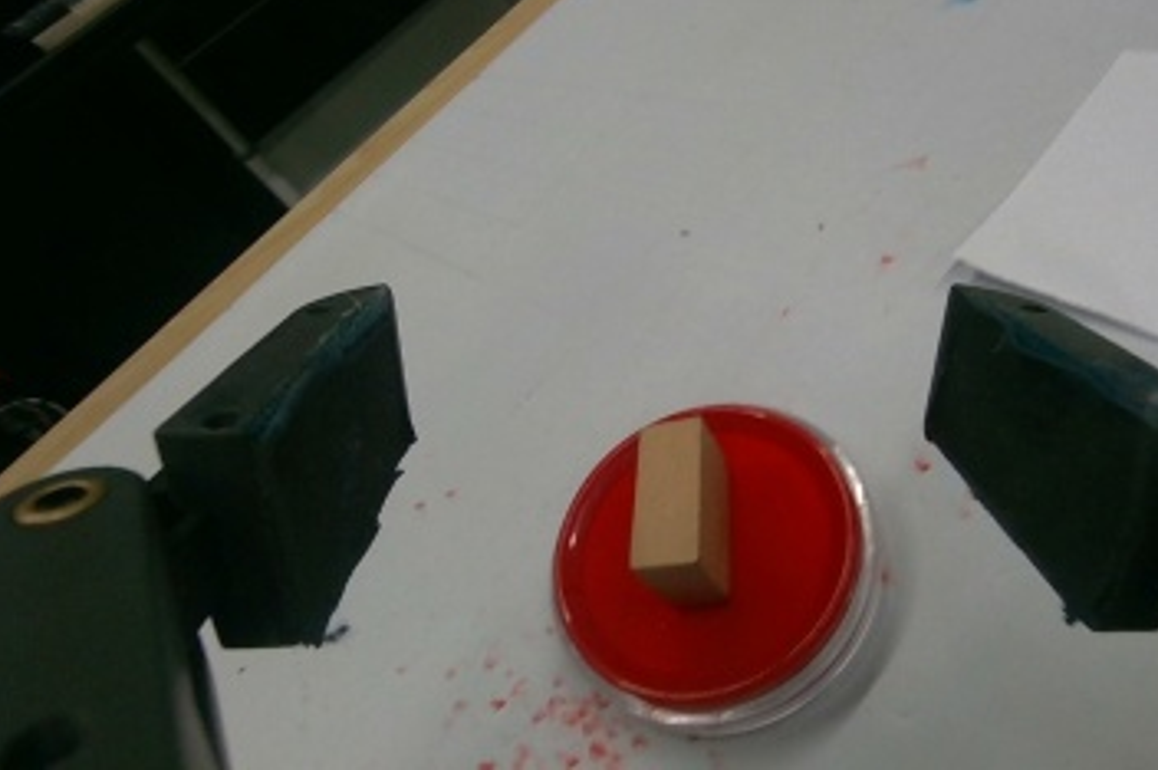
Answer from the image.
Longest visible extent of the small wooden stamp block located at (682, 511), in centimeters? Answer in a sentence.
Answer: The longest side of the small wooden stamp block located at (682, 511) is approximately 4.0 centimeters.
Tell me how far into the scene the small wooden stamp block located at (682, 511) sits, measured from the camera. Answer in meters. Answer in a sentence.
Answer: Along the camera's viewing axis, the small wooden stamp block located at (682, 511) is 0.148 meters out.
